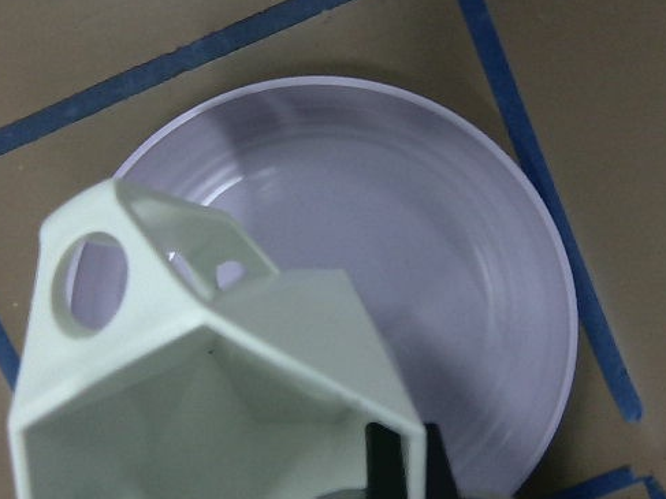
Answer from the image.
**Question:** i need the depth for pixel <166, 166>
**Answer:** Approximately 9.4 in.

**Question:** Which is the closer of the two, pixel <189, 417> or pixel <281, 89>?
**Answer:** Pixel <189, 417> is closest.

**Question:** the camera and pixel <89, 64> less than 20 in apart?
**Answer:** yes

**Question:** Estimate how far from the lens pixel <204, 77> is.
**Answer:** Depth: 9.3 in.

